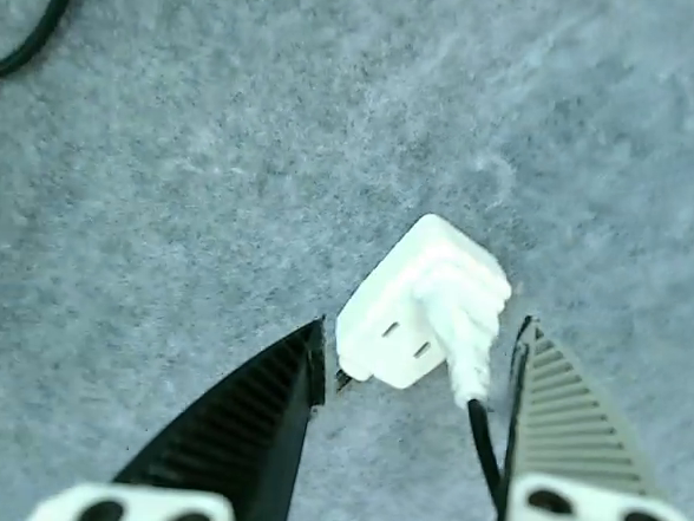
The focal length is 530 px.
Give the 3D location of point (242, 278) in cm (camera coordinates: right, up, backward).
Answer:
(-3.2, -0.6, -16.6)

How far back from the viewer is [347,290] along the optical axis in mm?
168

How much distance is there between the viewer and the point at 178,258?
0.535 feet

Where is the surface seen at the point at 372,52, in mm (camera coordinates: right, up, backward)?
(6, 53, -135)

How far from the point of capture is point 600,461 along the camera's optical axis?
0.272 feet

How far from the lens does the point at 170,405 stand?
0.627 feet

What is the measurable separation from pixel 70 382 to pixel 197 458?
4.85 inches

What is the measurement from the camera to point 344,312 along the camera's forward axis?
16.7cm

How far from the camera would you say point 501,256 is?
161 mm

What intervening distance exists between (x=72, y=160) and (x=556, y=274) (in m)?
0.145

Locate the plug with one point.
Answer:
(456, 316)

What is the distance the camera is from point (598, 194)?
15.1cm

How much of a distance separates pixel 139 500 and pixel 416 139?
0.354ft

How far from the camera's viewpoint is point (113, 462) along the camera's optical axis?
0.204 metres

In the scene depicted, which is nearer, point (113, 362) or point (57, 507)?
point (57, 507)

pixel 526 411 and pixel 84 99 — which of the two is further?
pixel 84 99

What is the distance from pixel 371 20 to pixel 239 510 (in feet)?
0.367
